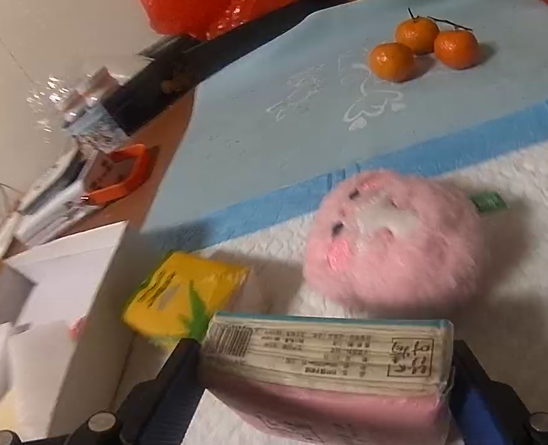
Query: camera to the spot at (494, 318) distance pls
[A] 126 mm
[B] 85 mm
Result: A
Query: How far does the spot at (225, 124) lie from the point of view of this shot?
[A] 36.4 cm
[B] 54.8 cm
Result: A
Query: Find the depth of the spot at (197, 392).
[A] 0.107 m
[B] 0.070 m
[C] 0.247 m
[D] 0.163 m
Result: A
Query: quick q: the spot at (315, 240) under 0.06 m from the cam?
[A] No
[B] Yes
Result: A
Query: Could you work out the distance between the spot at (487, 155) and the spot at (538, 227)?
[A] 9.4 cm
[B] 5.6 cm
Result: B
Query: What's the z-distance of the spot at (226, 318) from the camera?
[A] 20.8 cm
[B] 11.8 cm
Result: B
